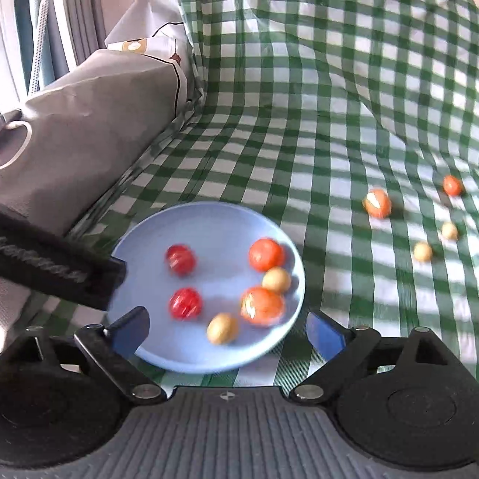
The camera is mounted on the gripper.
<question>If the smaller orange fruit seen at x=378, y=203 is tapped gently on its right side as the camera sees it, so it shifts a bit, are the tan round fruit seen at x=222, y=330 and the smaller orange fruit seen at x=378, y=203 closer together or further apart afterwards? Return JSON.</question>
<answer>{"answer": "closer together"}</answer>
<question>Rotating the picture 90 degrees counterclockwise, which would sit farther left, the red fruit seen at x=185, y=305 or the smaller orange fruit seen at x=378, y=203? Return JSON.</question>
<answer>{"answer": "the smaller orange fruit"}</answer>
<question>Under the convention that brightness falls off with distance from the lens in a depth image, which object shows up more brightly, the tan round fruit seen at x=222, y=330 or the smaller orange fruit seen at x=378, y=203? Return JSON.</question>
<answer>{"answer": "the tan round fruit"}</answer>
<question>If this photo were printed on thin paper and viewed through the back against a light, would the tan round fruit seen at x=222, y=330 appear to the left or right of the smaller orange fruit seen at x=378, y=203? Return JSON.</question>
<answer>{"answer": "right"}</answer>
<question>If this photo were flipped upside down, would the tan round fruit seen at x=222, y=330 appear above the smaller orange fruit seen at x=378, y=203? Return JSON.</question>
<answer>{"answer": "yes"}</answer>
